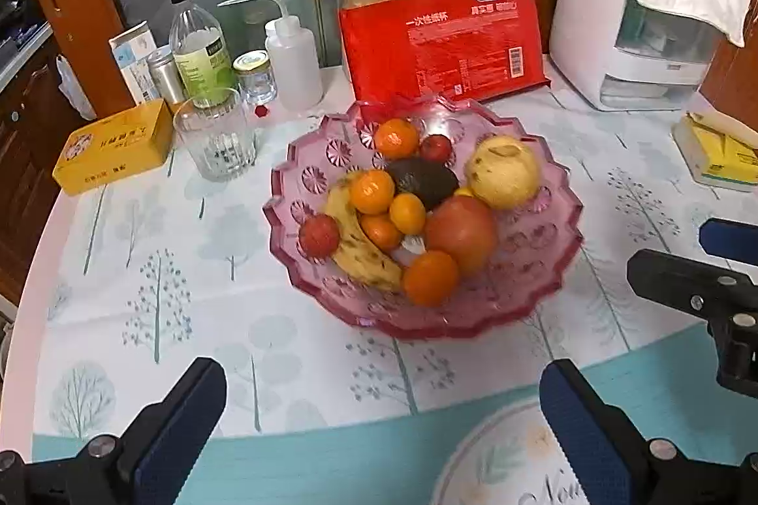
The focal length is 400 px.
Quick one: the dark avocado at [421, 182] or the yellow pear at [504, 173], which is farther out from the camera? the dark avocado
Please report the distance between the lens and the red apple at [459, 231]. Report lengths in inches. 12.6 in
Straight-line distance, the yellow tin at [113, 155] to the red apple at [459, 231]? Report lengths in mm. 450 mm
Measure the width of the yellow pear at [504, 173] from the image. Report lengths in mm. 66 mm
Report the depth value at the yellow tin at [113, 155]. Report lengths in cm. 44.1 cm
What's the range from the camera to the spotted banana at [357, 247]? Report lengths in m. 0.326 m
